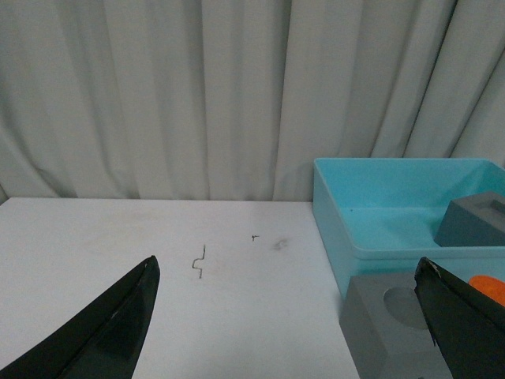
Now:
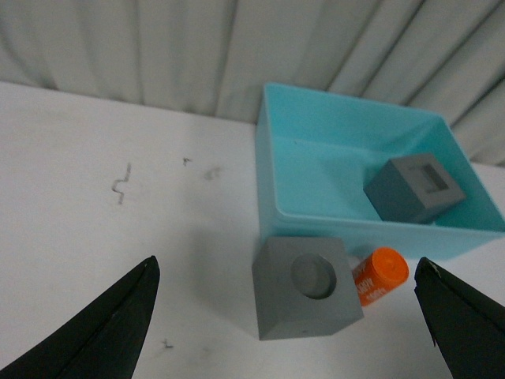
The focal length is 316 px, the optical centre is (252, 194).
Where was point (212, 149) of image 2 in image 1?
[276, 225]
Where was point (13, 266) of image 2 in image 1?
hidden
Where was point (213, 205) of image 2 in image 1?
[287, 271]
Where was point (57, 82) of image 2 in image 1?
[141, 192]
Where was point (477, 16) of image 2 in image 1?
[486, 68]
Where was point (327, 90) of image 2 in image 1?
[370, 157]
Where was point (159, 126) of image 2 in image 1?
[226, 214]
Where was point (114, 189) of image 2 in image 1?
[193, 267]
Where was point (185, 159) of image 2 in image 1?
[253, 236]
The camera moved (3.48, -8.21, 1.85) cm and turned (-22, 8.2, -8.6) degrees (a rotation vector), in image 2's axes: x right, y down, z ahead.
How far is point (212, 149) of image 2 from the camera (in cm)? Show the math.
Same point in image 1: (276, 225)
Lens distortion: small
With the camera's turn undone = (276, 225) rotated by (22, -8.2, 8.6) degrees = (235, 101)
Parallax in y = 101 - 149 = -48 px
Pixels from centre = 101 - 194 = -93 px
Depth = (focal length * move down - pixels from centre * move ahead) / parallax = (316 * (-8.21) - (-93) * 1.85) / (-48) = (-2594.36 - (-172.05)) / (-48) = -2422.31 / (-48) = 50.5 cm
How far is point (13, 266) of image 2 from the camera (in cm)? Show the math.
Same point in image 1: hidden, so can't triangulate
Depth ~ 34.3 cm
